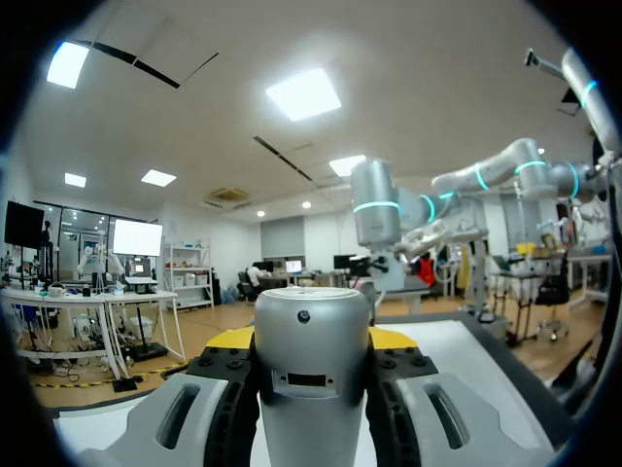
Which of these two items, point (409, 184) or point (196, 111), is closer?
point (196, 111)

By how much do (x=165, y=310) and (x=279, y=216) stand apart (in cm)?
385.2

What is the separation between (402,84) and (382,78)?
0.770 ft

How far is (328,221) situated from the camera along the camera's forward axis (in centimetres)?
531.1

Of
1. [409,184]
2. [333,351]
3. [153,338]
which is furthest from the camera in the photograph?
[409,184]

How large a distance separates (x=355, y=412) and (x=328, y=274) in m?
4.93

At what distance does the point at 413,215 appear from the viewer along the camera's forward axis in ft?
1.53

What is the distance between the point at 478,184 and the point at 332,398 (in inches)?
29.29

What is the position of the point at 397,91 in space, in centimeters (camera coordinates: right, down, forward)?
(86.2, -155.9, 162.2)

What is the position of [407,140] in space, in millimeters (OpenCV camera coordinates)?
(1337, -1454, 2535)

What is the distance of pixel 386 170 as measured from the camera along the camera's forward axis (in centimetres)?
41.6

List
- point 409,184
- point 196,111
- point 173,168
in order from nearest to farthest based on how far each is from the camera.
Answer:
point 196,111 < point 173,168 < point 409,184

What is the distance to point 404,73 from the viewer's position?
52.73 inches

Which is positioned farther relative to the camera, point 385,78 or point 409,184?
point 409,184

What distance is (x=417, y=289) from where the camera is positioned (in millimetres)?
1468

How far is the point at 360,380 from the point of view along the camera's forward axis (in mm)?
72

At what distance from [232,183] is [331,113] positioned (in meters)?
2.46

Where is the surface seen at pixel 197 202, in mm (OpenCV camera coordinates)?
(-2863, -913, 4362)

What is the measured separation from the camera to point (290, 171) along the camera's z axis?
3.50 meters

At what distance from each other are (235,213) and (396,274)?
17.639ft

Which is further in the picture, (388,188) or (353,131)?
(353,131)

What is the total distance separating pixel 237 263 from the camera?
211.13 inches

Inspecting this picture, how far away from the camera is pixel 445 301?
3.56m
